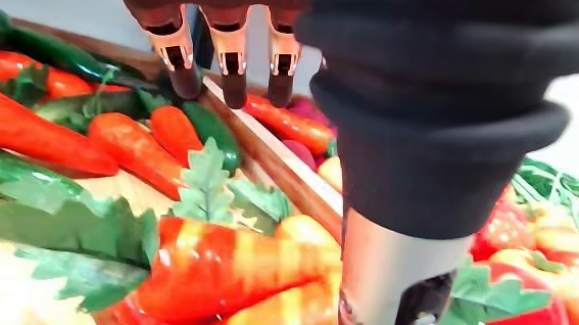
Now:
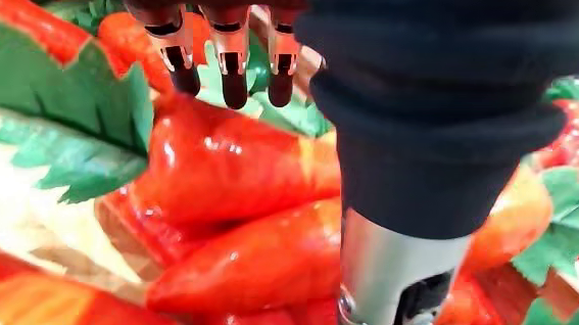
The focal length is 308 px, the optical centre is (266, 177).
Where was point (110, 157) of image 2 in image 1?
[118, 270]
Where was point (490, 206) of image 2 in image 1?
on the gripper
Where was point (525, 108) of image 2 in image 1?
on the gripper
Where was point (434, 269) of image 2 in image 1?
on the gripper
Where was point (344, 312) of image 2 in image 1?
on the gripper
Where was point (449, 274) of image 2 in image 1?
on the gripper
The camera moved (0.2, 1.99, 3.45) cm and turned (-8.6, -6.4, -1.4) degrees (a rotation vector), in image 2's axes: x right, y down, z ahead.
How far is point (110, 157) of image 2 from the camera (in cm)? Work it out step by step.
Match in image 1: (118, 270)
Lens distortion: small
Corrected for the turn = (118, 270) rotated by (8.6, 6.4, 1.4) degrees = (161, 215)
Parallax in y = 215 - 157 = 58 px
Pixels from centre = 215 - 177 = 38 px
Depth = (focal length · move down - pixels from centre · move ahead) / parallax = (308 · 1.99 - 38 · 3.45) / 58 = (612.92 - 131.1) / 58 = 481.82 / 58 = 8.3 cm
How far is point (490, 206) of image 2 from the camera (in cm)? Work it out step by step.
Match in image 1: it moves with the camera, so can't triangulate
Estimated depth ≈ 5.9 cm
